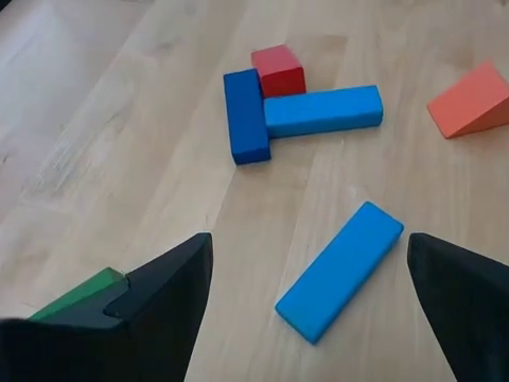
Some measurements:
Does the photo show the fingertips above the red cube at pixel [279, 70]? no
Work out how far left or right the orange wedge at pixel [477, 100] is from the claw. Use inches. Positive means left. -4
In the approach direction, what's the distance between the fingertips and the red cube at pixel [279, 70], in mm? 146
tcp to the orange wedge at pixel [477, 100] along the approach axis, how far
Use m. 0.12
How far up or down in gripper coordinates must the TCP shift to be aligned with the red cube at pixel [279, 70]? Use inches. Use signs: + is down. -2
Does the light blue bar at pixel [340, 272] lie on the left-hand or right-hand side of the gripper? right
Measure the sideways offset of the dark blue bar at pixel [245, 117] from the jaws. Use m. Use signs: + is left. 0.03
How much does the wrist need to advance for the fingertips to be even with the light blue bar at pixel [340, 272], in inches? 2
